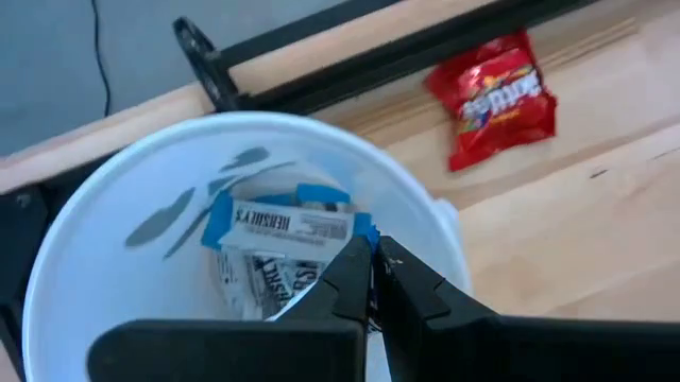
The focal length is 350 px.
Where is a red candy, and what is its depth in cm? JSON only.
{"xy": [485, 84], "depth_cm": 21.0}
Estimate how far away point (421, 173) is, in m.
0.227
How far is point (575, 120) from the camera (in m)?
0.228
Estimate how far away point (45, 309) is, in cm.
11.1
